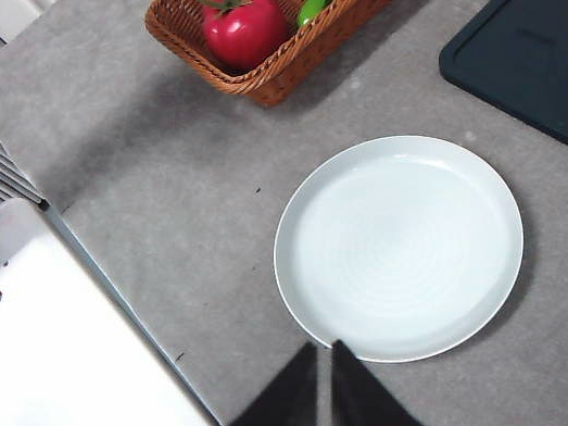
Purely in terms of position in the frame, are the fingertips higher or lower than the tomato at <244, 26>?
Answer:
Lower
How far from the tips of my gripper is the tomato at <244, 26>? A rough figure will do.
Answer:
Roughly 40 cm
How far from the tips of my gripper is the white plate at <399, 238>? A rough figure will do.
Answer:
Roughly 27 cm
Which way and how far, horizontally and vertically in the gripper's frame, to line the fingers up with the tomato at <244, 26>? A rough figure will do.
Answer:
7 cm left / 9 cm up
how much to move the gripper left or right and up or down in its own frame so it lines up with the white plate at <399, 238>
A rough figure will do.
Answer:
6 cm right / 6 cm down
